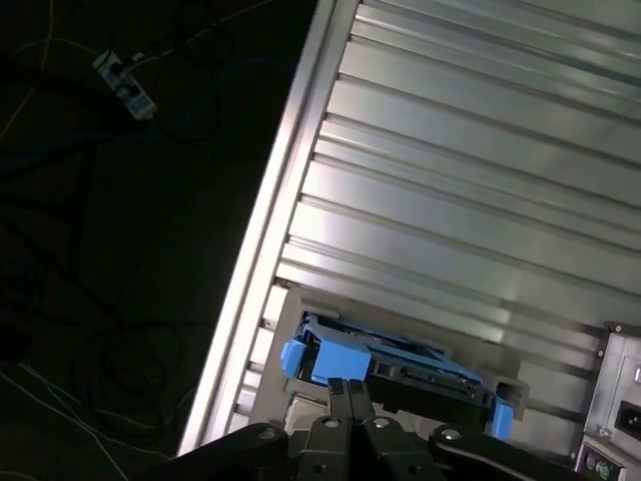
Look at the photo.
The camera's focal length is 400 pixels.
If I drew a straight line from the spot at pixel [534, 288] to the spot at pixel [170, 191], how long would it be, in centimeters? About 106.4 cm.
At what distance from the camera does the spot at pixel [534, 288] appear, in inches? About 14.2 in.
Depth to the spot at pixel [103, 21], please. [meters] About 1.198 m.
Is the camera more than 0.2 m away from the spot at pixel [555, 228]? Yes.
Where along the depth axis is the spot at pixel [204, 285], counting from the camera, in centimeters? About 117.1 cm.
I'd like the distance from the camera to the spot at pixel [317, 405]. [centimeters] About 33.3 cm.
